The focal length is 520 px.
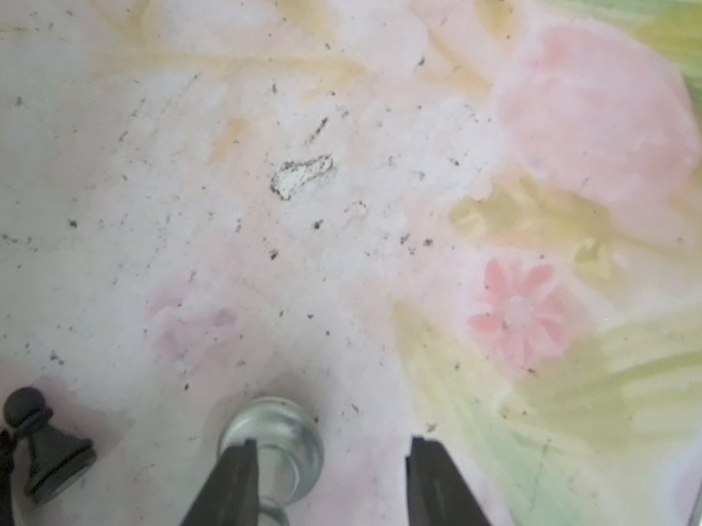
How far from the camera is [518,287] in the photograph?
15.0 centimetres

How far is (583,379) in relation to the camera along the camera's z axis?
0.500 ft

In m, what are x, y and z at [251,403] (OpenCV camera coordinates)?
(-0.026, 0.033, 0.140)

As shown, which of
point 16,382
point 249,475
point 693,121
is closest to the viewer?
point 249,475

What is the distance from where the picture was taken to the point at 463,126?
147 millimetres

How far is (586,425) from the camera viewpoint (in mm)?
153

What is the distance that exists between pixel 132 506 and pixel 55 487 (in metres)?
0.021

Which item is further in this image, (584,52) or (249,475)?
(584,52)

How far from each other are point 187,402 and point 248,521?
0.051 meters

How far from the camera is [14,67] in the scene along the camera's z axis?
0.131 m

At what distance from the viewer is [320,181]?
14.2 centimetres

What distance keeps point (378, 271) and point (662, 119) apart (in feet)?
0.312

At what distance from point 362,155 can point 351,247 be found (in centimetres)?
2.4

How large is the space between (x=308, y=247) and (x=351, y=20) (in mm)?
62

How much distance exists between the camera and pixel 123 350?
0.137 metres

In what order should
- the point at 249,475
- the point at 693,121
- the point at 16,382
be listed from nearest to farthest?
the point at 249,475 < the point at 16,382 < the point at 693,121

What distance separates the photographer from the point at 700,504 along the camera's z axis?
0.516ft

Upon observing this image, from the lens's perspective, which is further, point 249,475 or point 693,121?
point 693,121

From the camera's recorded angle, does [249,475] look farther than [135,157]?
No

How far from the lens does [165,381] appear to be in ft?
0.454

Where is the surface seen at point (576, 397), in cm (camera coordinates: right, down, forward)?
(6.1, 3.3, 15.2)

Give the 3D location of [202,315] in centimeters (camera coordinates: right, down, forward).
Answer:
(-3.9, 1.2, 13.9)

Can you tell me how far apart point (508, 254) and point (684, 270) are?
53mm
